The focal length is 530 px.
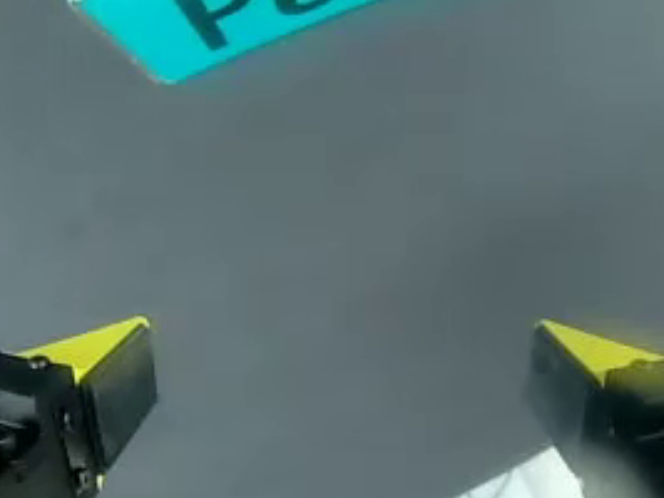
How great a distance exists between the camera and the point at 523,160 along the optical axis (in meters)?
0.378

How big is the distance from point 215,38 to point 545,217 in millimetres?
279

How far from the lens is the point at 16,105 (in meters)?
0.401

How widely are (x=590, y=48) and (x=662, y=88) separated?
0.252 ft

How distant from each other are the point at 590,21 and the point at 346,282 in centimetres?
29.5

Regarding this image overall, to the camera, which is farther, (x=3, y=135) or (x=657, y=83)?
(x=3, y=135)

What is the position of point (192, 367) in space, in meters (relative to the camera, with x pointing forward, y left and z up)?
(0.392, 0.106, -0.094)

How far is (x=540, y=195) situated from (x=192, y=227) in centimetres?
26.6

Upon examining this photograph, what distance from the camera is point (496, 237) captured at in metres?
0.379

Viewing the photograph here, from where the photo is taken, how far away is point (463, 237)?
0.381 metres

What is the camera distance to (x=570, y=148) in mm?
376

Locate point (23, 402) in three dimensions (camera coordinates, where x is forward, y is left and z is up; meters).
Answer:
(0.068, 0.046, -0.026)

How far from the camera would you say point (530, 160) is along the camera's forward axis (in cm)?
37.7

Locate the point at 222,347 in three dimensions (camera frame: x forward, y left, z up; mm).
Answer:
(390, 82, -76)

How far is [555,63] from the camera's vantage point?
375 millimetres

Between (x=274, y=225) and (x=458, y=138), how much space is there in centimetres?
15.2

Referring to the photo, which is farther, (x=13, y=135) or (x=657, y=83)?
(x=13, y=135)

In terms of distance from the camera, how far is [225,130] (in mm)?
390

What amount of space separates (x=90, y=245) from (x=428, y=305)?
0.268 meters

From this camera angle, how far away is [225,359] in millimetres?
390
